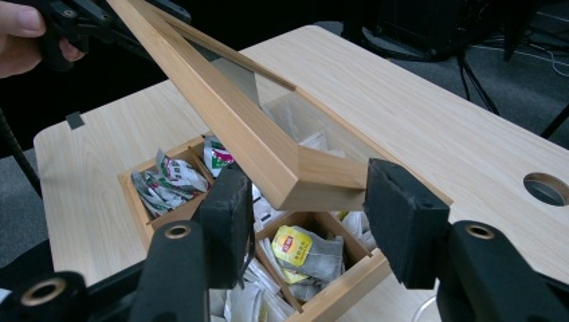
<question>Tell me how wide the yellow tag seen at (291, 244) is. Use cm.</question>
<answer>Maybe 3.1 cm.</answer>
